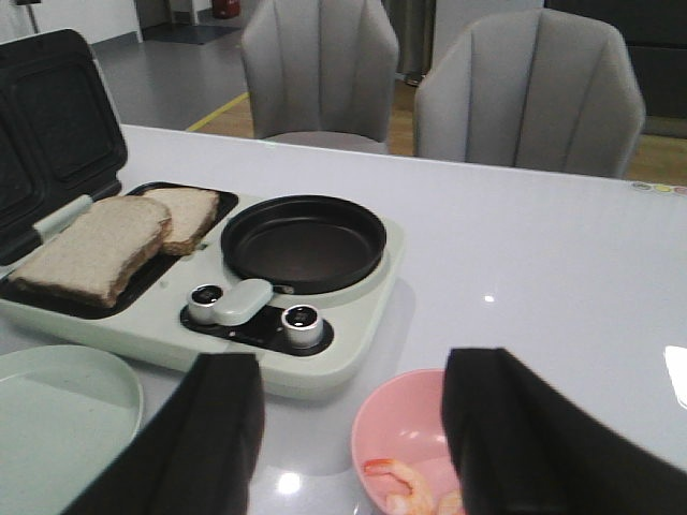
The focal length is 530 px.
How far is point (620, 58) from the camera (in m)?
1.098
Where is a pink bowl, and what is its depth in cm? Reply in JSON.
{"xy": [397, 424], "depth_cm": 38.3}
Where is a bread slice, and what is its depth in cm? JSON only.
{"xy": [87, 265], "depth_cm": 47.4}
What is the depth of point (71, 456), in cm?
39.5
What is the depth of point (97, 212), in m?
0.539
